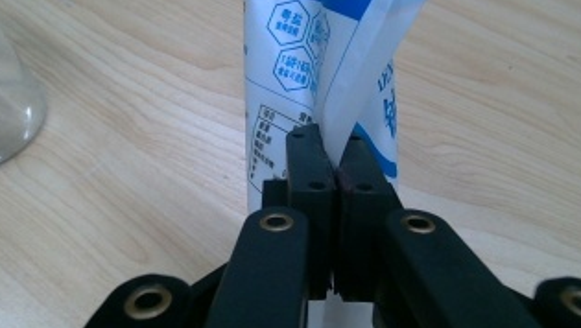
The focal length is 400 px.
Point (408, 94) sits 27 cm from the camera.
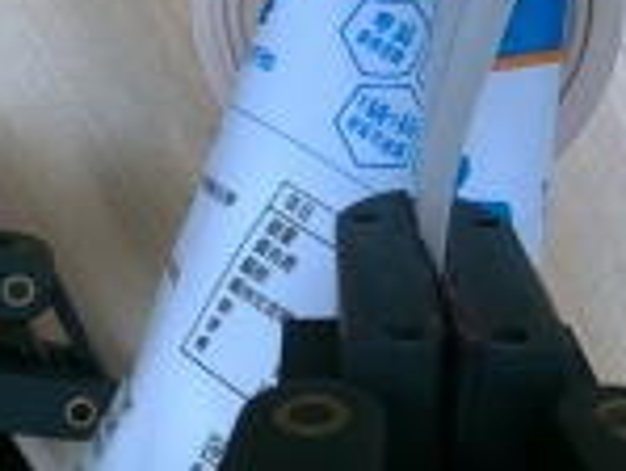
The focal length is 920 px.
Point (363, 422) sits 7 cm from the camera.
